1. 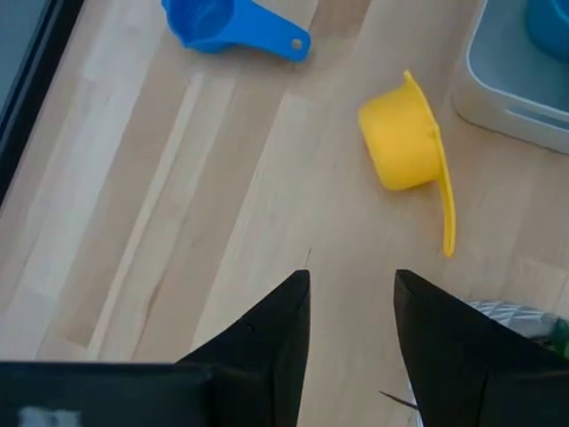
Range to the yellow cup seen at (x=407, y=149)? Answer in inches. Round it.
11 inches
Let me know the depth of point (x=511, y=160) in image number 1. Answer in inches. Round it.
12 inches
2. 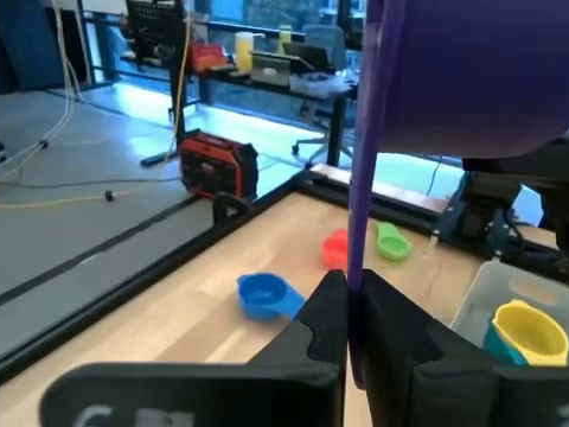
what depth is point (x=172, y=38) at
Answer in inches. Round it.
87 inches
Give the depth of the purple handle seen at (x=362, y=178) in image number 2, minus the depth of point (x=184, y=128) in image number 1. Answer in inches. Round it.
-12 inches
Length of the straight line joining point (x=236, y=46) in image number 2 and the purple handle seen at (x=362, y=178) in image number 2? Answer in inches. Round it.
92 inches
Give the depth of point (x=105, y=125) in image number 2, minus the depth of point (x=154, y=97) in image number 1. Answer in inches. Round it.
127 inches
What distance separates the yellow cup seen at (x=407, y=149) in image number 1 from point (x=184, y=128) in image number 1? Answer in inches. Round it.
8 inches
